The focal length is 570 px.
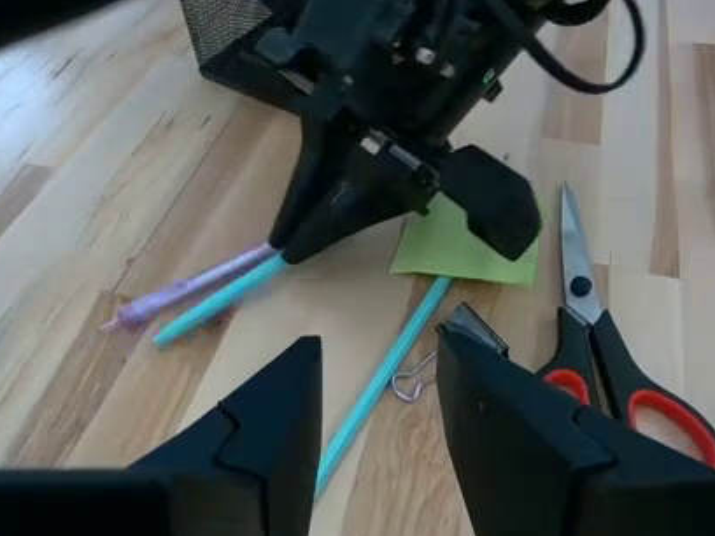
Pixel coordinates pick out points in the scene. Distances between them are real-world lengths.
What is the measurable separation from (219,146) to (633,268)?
27.5 centimetres

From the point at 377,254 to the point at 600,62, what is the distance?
0.822ft

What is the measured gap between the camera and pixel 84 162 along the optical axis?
39.3 cm

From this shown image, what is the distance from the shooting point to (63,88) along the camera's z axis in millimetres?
455

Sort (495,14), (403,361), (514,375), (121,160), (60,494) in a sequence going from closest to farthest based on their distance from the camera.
(60,494)
(514,375)
(495,14)
(403,361)
(121,160)

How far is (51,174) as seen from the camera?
38.7cm

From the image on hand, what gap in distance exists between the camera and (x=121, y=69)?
1.531 ft

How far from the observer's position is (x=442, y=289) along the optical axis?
1.001ft

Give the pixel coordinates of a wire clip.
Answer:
(416, 370)

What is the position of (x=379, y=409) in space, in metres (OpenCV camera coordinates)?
(0.010, 0.067, 0.270)

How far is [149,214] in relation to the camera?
35.7cm

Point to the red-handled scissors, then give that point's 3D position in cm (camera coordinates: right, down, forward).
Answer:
(608, 363), at (11.7, 4.5, 27.0)

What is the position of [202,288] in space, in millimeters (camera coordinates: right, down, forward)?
(-88, 11, 318)

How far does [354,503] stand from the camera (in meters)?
0.243

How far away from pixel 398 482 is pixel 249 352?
0.324ft

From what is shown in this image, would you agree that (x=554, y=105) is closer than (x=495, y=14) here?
No

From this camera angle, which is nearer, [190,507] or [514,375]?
[190,507]

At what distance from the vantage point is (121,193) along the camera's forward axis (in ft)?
1.220

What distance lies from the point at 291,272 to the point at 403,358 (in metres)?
0.083
